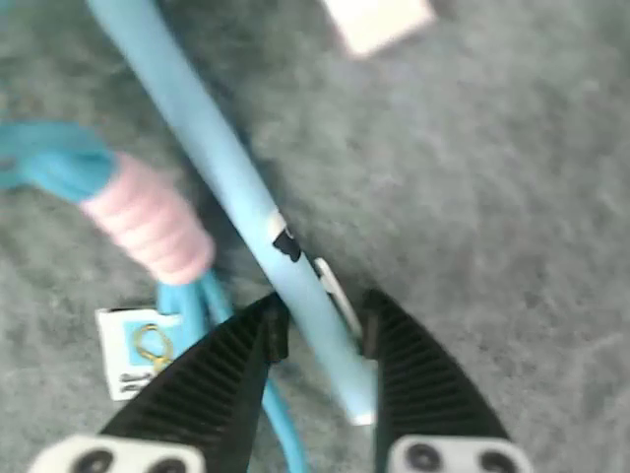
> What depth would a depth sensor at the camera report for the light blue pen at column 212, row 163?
Approx. 10.5cm.
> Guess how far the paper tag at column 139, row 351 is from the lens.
Approx. 12.5cm.
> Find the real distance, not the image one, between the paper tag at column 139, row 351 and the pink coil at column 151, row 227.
Approx. 4.7cm.
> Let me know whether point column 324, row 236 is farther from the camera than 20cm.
Nope.
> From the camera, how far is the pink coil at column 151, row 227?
Approx. 9.6cm.
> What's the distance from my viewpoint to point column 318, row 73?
Approx. 10.4cm.
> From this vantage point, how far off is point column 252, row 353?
Approx. 10.5cm.
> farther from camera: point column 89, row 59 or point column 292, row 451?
Point column 292, row 451.
